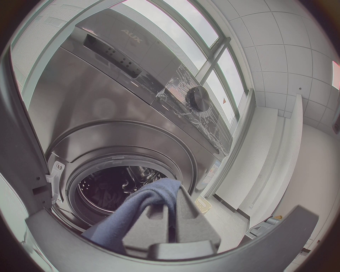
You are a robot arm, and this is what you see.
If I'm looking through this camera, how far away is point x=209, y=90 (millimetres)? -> Approx. 1263 mm
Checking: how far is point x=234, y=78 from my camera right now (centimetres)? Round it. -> Approx. 154 cm
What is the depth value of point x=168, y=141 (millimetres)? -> Approx. 203 mm
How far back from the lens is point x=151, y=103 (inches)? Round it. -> Approx. 6 in
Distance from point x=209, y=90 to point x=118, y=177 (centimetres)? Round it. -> Approx. 153 cm
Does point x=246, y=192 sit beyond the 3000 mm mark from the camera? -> No
